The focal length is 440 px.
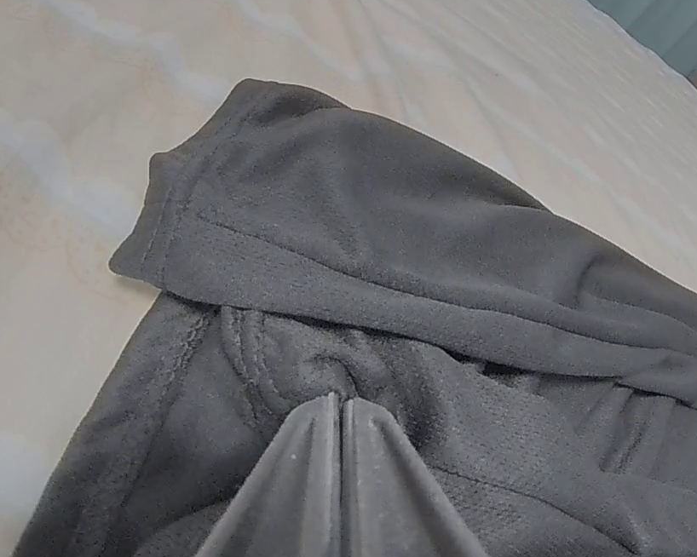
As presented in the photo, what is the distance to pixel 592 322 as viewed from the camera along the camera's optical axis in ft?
0.538

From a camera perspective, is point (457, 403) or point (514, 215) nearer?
point (457, 403)

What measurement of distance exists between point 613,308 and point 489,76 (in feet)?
0.692

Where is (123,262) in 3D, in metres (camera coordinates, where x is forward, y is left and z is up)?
(0.114, 0.061, 0.003)

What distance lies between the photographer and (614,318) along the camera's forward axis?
0.186 meters

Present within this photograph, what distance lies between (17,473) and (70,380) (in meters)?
0.027

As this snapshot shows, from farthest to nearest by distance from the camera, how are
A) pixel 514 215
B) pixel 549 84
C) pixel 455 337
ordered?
pixel 549 84
pixel 514 215
pixel 455 337

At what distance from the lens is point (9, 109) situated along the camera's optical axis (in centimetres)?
12.4

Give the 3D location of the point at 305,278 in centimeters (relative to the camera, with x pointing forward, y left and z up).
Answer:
(11.8, 1.1, 0.0)

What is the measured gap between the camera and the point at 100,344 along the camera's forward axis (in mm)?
111

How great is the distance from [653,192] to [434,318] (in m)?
0.368

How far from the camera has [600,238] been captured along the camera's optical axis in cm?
21.5

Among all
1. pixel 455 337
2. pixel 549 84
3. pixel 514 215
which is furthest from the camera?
pixel 549 84

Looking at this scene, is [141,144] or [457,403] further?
[141,144]

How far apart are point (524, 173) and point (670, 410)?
0.516 ft

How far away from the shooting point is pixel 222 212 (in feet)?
0.389

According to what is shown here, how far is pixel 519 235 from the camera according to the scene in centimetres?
18.5

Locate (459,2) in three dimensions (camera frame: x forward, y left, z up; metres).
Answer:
(0.392, -0.119, 0.281)

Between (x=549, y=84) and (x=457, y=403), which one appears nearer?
(x=457, y=403)

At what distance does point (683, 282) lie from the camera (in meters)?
0.301

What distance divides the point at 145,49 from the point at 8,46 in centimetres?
5.9

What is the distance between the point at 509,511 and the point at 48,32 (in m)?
0.238

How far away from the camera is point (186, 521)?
9.3cm
